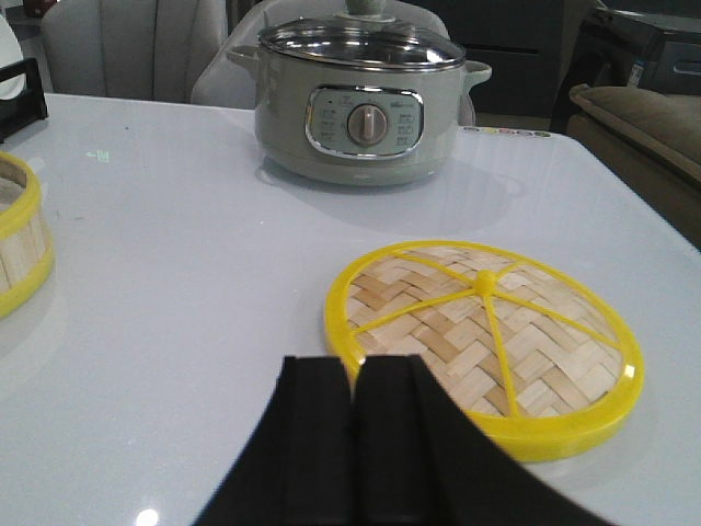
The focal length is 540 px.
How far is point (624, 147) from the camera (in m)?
1.36
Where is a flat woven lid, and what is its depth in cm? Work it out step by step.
Pixel: (489, 334)
Endpoints: (340, 273), (631, 408)
Size in pixels = sqrt((631 - 340)^2 + (408 - 273)^2) = 321 px
Real size ≈ 21.7 cm
Depth = focal length * real size / size in pixels = 540 * 21.7 / 321 = 36.5 cm
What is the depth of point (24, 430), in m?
0.30
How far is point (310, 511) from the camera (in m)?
0.07
